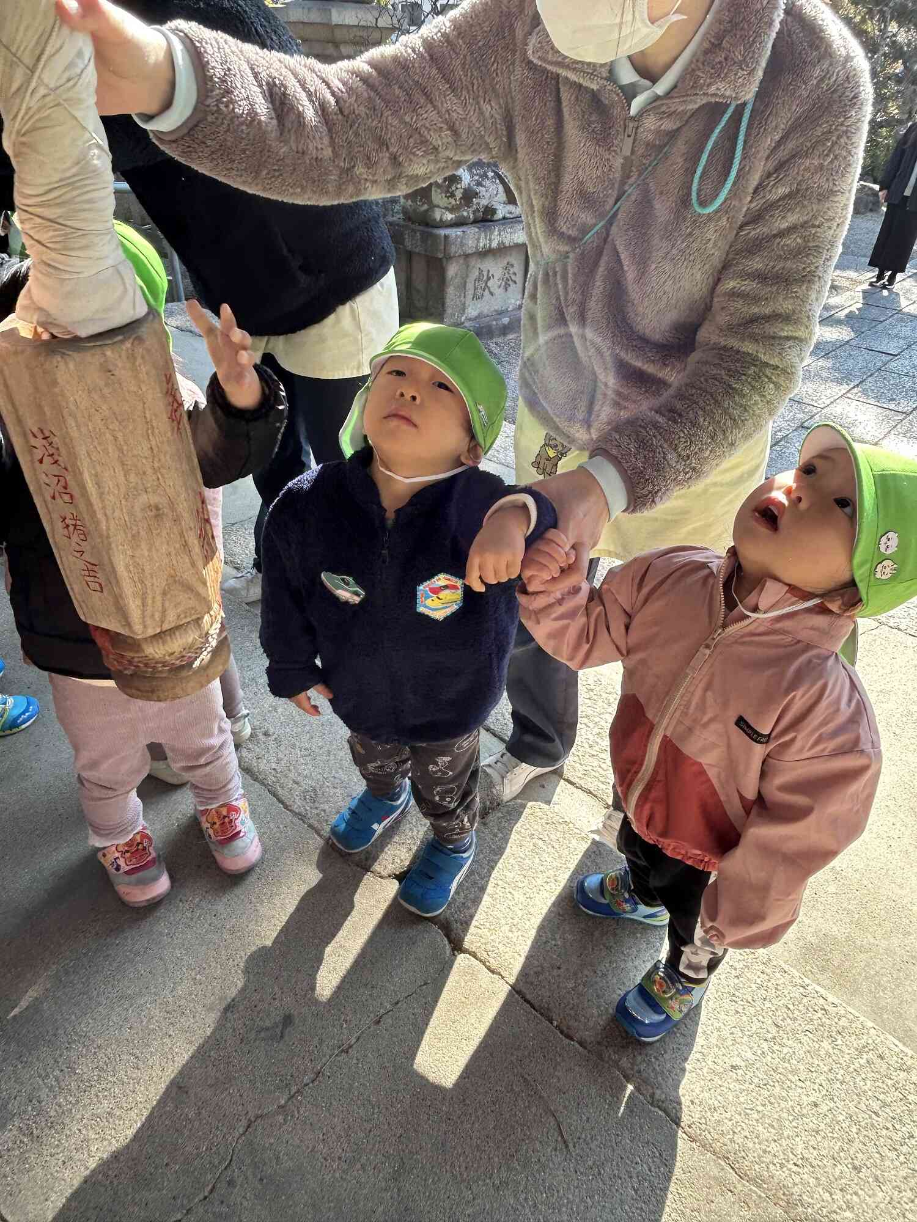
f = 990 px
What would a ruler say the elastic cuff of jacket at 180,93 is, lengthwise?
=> 3.6 inches.
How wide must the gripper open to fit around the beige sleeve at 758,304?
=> 7.1 inches.
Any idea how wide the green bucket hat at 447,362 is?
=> 6.1 inches.
